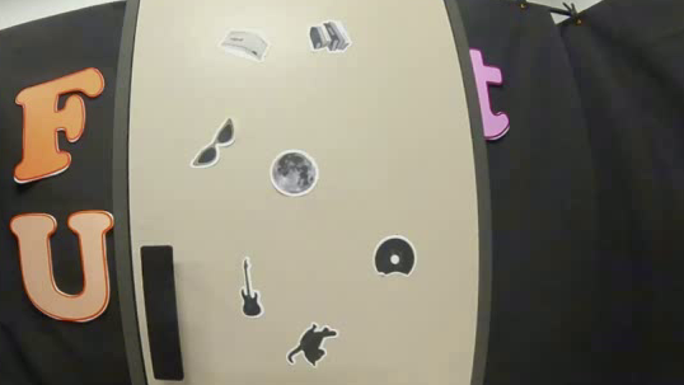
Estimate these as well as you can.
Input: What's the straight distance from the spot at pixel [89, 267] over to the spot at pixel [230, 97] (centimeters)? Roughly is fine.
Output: Close to 65 centimeters.
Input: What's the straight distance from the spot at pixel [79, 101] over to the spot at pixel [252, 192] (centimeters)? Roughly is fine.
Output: Close to 71 centimeters.
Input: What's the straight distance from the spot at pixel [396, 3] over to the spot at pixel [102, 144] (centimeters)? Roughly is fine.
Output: Close to 70 centimeters.
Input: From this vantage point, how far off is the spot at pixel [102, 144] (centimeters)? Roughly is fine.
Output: The camera is 80 centimeters from the spot at pixel [102, 144].
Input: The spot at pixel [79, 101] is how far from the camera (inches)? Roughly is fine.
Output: About 31 inches.
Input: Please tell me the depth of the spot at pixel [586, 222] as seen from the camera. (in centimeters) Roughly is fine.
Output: The depth is 96 centimeters.
